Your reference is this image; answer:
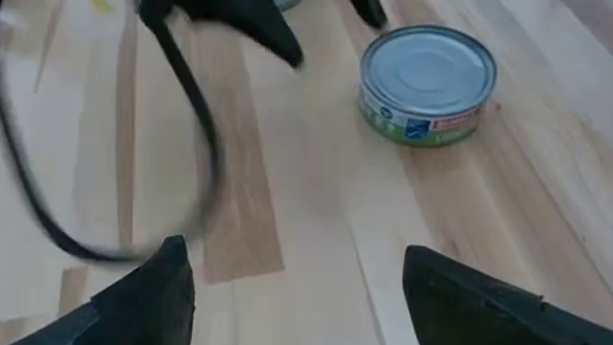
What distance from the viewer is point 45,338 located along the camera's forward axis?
0.06m

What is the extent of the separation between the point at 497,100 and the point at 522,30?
0.272 ft

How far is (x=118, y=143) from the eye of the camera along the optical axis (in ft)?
1.08

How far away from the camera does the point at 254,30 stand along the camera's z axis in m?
0.29

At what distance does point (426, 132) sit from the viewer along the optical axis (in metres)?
0.30

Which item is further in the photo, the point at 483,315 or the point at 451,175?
the point at 451,175

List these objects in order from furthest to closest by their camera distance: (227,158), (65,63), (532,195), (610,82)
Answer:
(65,63), (610,82), (227,158), (532,195)

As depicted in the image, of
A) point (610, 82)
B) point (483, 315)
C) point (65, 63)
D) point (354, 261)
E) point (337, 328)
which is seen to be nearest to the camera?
point (483, 315)

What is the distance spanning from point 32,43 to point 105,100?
0.408ft

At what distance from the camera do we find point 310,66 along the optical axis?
37.0 centimetres

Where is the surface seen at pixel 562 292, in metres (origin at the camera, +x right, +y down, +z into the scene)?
(0.134, 0.064, 0.255)

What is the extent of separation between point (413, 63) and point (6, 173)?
0.30m

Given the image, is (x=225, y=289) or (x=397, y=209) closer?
(x=225, y=289)

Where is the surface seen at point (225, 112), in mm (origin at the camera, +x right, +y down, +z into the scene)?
(-61, -45, 344)

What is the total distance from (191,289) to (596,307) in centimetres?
23.3

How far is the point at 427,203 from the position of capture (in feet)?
0.95

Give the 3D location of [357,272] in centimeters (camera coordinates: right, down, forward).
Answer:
(2.8, 5.7, 26.5)

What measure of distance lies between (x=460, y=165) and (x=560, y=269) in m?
0.08

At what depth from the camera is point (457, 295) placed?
86 millimetres

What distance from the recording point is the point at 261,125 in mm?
335

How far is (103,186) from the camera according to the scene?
30.7 centimetres

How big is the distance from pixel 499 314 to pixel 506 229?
0.22 m
